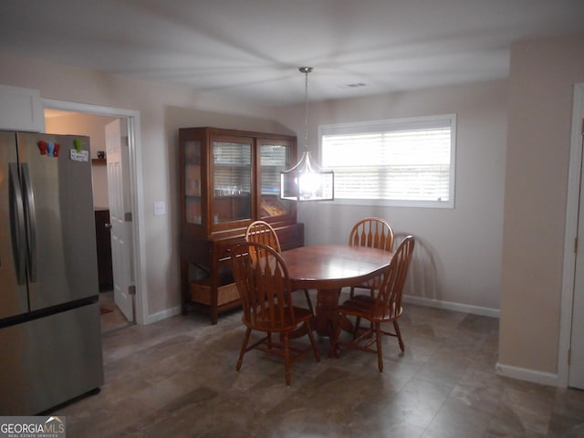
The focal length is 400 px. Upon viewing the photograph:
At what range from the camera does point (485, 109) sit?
3914 mm

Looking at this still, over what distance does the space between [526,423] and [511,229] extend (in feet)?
3.99

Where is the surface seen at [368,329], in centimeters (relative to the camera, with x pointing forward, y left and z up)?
(352, -67, -97)

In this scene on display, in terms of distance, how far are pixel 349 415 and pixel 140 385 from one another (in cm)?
144

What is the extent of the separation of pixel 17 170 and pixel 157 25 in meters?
1.15

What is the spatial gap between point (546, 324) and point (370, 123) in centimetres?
274

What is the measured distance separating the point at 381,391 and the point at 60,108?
10.5 ft

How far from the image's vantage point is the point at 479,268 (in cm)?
406

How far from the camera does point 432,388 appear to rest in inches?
106

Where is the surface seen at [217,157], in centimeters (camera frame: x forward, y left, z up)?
(400, 74, 61)

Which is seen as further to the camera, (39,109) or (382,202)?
(382,202)

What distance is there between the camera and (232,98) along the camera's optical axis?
4633 mm

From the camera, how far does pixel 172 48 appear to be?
279 cm

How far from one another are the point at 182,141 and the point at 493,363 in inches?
133

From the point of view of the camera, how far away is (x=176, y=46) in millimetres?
2730

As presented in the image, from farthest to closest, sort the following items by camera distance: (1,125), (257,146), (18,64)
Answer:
(257,146) > (18,64) > (1,125)

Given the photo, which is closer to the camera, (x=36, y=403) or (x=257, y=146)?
(x=36, y=403)

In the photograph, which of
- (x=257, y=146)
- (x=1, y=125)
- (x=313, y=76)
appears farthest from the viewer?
(x=257, y=146)

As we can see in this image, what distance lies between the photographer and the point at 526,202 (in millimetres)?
2725

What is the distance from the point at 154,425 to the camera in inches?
91.0

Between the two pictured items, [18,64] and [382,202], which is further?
[382,202]

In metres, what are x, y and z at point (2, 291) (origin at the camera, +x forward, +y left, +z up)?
(2.23, 1.61, -0.40)

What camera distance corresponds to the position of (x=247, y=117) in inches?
194
